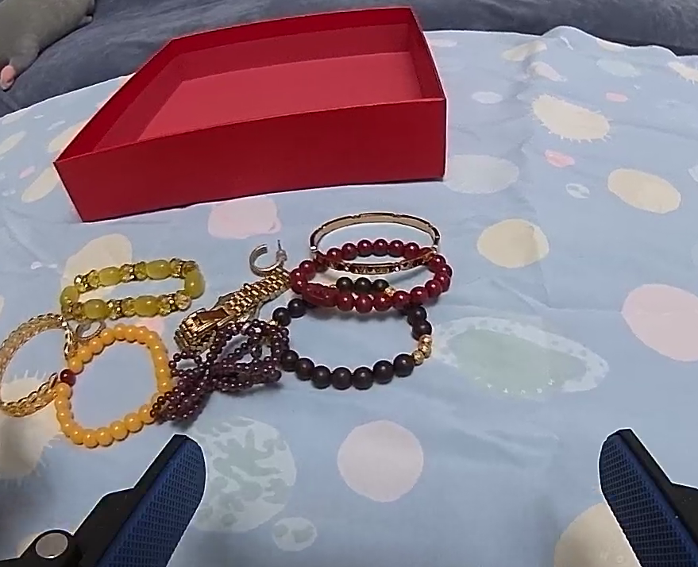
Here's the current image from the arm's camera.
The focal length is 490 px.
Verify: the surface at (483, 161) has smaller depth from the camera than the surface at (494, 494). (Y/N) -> N
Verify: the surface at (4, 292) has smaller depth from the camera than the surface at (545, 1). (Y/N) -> Y
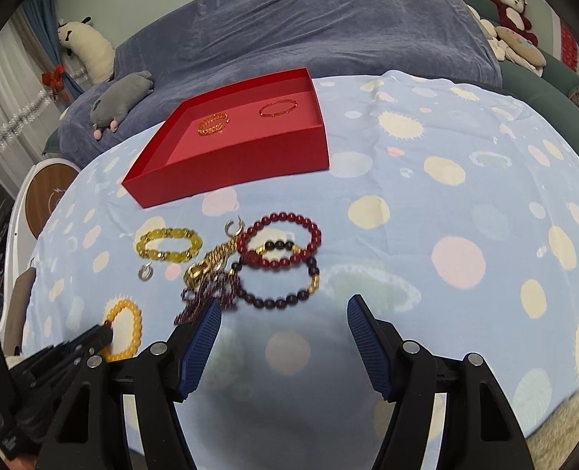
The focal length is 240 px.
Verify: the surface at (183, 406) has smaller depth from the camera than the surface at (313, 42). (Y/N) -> Y
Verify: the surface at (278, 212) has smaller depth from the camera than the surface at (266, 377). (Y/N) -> N
